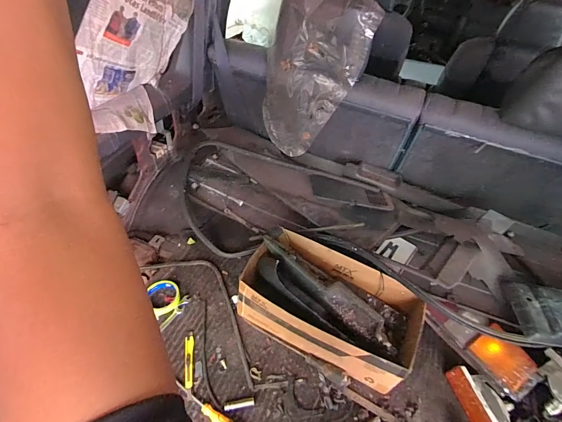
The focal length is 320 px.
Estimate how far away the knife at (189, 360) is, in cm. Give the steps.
Opposite edges: (190, 332), (189, 389)
Actual span across the view ~ 13.4 cm
Apparent span = sqrt((190 - 189)**2 + (389 - 332)**2) = 57 px
Depth = focal length * actual span / apparent span = 320 * 13.4 / 57 = 75.2 cm
